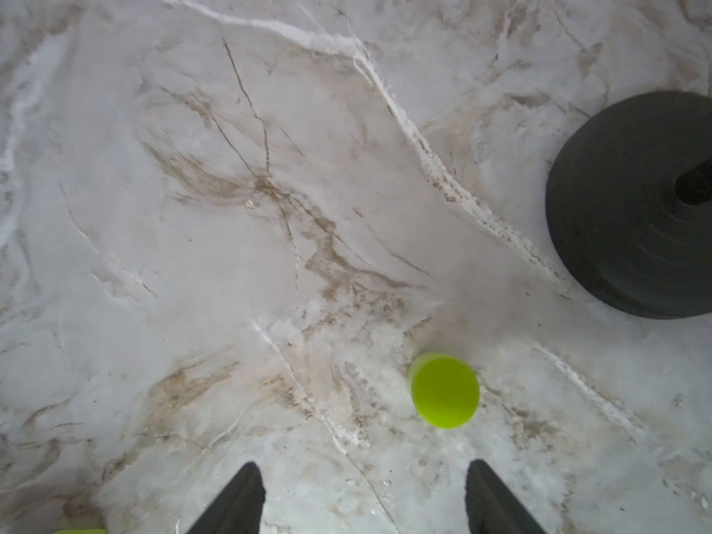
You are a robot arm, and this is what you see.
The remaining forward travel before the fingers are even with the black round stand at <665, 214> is 9.9 cm.
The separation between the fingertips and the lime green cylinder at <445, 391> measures 6.3 cm.
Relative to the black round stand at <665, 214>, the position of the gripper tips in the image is lower.
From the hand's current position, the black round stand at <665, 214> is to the right.
